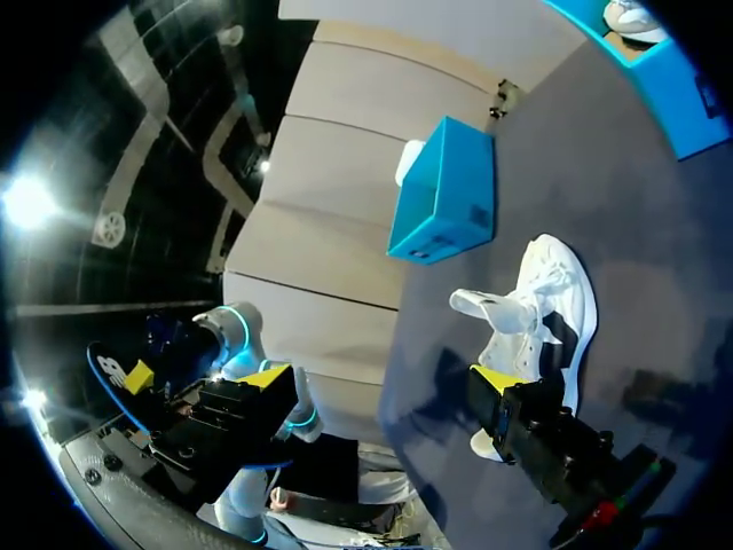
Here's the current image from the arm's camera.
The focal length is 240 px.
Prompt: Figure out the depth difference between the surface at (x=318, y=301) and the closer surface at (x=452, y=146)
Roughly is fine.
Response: 1.2 meters

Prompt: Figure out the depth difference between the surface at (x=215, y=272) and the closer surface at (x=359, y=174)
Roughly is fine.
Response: 3.0 meters

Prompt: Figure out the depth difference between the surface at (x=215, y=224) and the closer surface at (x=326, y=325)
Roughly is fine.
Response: 2.7 meters

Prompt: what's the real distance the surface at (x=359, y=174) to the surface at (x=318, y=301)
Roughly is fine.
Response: 1.1 meters

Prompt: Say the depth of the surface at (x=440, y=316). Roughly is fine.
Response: 0.6 meters

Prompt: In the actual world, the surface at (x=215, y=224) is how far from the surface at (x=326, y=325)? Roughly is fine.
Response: 4.6 meters

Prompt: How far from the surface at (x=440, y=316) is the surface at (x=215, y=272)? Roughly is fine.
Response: 6.0 meters

